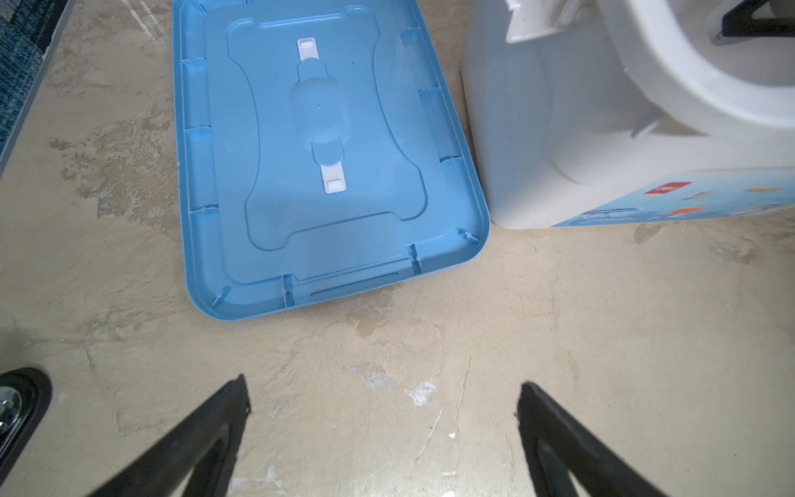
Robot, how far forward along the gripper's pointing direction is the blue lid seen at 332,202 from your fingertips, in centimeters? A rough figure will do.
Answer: 17 cm.
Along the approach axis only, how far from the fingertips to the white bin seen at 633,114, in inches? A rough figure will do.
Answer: 2 in.
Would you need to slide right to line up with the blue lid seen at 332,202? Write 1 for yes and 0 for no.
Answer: 0
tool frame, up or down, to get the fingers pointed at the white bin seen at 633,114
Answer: Up.
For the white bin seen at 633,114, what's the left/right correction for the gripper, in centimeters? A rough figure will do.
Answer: 10 cm to the right.
